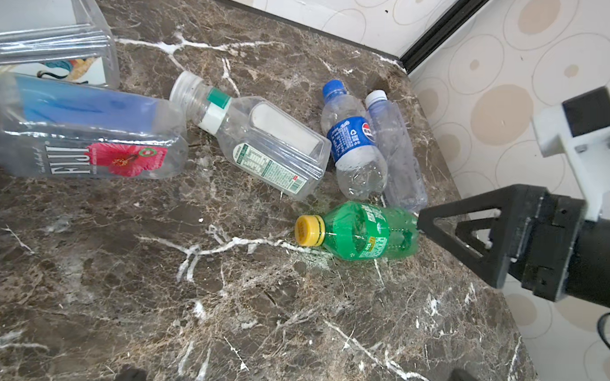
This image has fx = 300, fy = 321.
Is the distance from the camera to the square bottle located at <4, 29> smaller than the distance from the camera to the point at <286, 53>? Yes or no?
Yes

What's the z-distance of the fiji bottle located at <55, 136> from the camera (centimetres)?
Roughly 19.3 centimetres

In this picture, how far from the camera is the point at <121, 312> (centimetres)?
Roughly 21.2 centimetres

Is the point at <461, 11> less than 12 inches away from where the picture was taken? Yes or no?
No

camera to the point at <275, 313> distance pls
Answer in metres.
Roughly 0.279 metres

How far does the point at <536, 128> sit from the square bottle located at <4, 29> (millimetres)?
Roughly 392 millimetres

